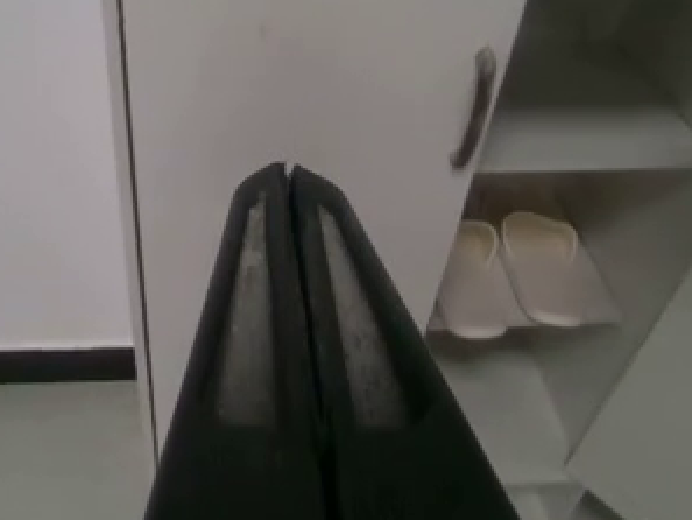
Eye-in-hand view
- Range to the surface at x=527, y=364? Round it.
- 112 cm
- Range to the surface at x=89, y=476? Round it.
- 106 cm
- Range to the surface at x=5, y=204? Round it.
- 89 cm
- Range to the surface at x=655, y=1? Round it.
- 82 cm
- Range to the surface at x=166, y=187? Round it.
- 54 cm
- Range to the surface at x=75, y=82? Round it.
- 79 cm
